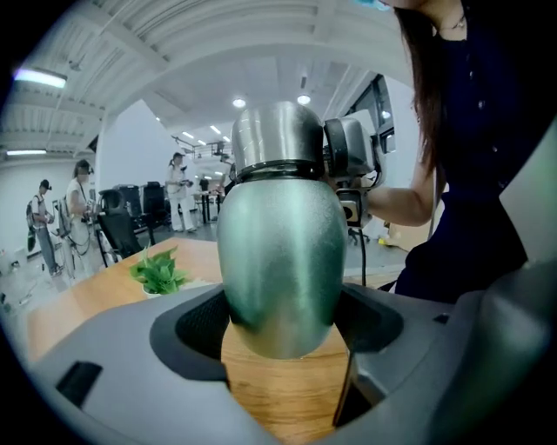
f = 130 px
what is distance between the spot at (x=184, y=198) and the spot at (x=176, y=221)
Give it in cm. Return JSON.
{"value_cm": 63.2}

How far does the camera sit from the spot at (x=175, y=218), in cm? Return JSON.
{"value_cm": 259.2}

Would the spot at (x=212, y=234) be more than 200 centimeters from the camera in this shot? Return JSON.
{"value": true}

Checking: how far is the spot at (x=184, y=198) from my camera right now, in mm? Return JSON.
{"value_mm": 2473}

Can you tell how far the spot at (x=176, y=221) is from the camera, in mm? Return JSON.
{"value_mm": 2616}

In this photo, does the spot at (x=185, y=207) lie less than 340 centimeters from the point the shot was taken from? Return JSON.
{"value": true}

